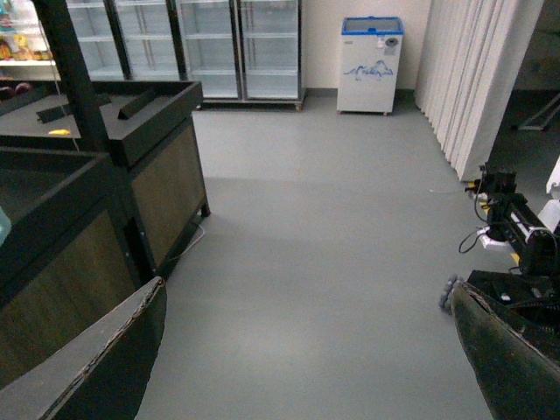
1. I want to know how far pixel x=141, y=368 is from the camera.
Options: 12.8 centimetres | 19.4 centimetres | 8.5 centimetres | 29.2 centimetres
8.5 centimetres
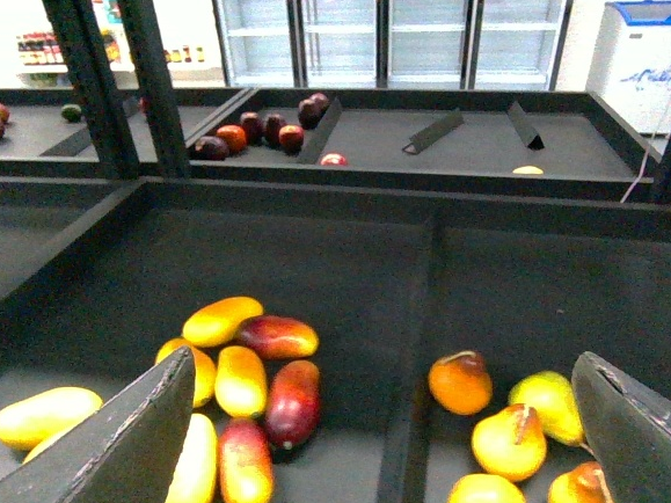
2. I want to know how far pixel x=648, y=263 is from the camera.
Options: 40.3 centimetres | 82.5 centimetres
82.5 centimetres
